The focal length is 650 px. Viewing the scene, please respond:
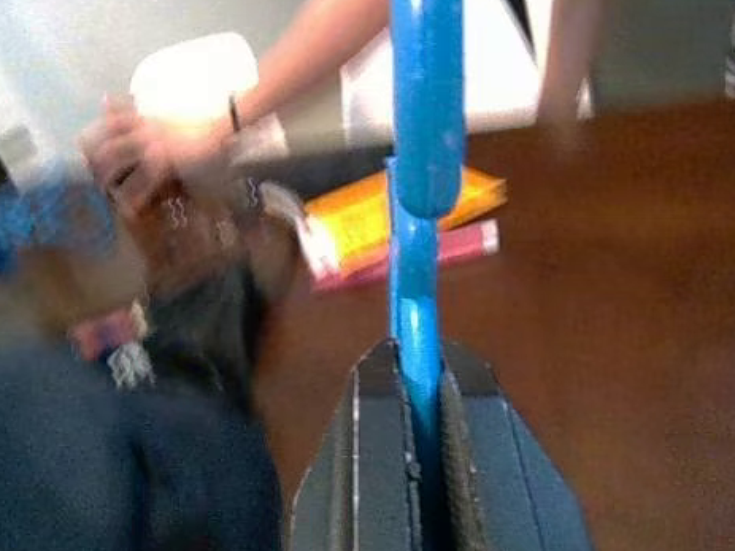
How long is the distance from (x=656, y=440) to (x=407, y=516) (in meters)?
0.230

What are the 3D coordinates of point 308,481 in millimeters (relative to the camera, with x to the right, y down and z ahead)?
(-7, 25, 78)

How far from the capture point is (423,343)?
0.293ft

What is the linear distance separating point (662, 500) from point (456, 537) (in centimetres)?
20.5

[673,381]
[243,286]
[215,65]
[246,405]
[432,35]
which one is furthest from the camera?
[215,65]

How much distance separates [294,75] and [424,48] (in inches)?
19.97

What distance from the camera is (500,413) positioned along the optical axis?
0.266 ft

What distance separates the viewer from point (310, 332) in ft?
1.327

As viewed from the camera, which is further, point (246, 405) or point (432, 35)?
point (246, 405)

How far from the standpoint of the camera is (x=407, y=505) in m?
0.070

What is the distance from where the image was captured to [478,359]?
0.092 metres

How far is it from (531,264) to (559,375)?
9.7 centimetres

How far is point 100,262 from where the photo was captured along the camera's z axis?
634 millimetres

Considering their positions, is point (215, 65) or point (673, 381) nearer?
point (673, 381)

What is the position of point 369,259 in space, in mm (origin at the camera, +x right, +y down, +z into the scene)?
(1, -12, 442)

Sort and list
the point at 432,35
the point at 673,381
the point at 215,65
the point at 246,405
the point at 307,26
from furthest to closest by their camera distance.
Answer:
the point at 215,65 > the point at 307,26 > the point at 246,405 > the point at 673,381 > the point at 432,35

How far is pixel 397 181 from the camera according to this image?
86mm

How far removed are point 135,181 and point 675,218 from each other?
48.1cm

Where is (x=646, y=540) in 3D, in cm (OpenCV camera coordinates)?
(10.1, 9.5, 23.1)

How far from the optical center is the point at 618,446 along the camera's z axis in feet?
0.876

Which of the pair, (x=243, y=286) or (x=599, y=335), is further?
(x=243, y=286)

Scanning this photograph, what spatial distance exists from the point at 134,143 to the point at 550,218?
1.293 ft

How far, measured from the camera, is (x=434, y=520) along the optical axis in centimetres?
8.2
